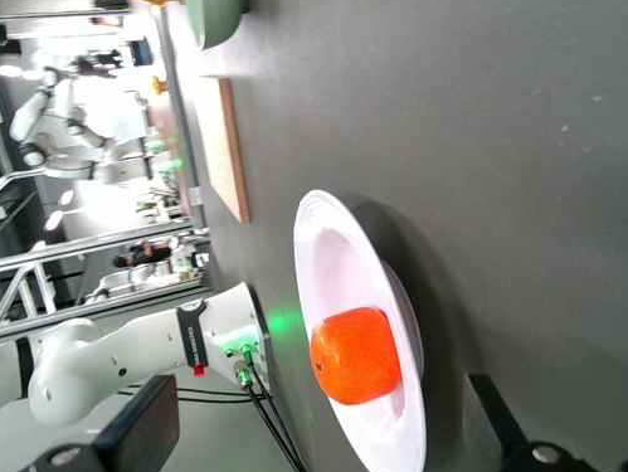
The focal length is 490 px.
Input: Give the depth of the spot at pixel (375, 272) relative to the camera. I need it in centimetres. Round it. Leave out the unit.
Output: 27
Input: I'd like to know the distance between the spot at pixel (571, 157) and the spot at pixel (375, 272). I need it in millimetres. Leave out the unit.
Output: 125
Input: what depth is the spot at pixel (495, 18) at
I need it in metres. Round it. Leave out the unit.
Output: 0.19
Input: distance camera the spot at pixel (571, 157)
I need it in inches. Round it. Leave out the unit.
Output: 7
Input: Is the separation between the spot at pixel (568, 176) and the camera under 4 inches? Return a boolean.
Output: false
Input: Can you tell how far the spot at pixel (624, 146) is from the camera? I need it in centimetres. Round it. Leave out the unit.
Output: 15
